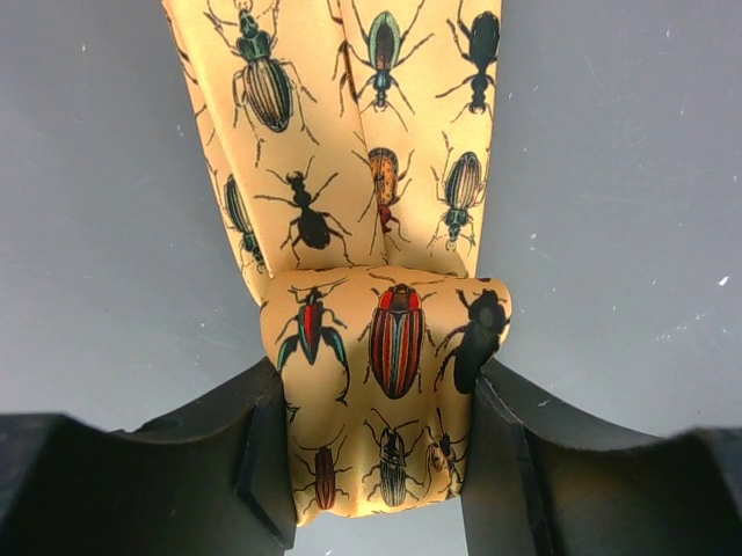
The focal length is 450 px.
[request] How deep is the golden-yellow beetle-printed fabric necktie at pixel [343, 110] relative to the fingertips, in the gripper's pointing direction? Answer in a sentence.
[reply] The forward distance from the fingertips along the gripper's pointing direction to the golden-yellow beetle-printed fabric necktie at pixel [343, 110] is 0.020 metres.
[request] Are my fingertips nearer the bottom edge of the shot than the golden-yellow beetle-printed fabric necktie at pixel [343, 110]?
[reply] Yep.
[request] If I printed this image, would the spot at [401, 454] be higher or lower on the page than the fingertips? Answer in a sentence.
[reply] In the image, the spot at [401, 454] appears lower than the fingertips.
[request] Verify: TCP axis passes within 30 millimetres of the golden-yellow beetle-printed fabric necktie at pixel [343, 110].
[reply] nope
